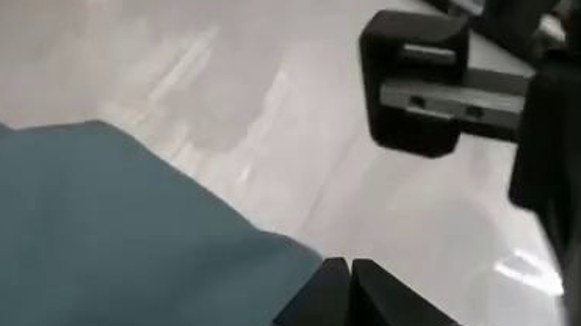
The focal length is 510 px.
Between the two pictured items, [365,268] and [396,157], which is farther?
[396,157]

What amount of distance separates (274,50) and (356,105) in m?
0.06

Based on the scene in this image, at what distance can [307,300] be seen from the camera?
0.08m

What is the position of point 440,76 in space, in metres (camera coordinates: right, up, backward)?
(0.054, 0.031, -0.183)

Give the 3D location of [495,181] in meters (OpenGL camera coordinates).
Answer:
(0.142, -0.013, -0.347)

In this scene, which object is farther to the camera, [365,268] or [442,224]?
[442,224]

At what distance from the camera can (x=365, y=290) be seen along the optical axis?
87 mm

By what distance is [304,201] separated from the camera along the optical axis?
0.25m

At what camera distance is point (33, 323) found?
0.502 feet

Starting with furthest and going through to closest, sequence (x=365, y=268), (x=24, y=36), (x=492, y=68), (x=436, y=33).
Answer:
(x=492, y=68) > (x=24, y=36) > (x=436, y=33) > (x=365, y=268)

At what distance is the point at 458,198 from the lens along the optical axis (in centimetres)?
31.4

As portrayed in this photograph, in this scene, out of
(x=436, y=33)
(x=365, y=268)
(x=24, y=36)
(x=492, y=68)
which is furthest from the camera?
(x=492, y=68)

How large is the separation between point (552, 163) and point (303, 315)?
10.4 cm

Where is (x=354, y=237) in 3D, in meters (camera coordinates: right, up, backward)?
(0.032, -0.037, -0.252)

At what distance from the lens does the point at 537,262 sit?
0.31 metres

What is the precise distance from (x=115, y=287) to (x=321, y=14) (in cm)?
28.1

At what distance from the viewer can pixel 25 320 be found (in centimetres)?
15.3

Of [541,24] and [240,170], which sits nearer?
[240,170]

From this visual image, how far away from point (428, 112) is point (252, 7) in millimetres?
204

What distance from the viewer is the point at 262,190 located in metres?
0.25

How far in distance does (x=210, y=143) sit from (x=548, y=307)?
0.697ft

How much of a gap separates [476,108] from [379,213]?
4.13 inches

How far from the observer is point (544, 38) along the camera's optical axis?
0.50m
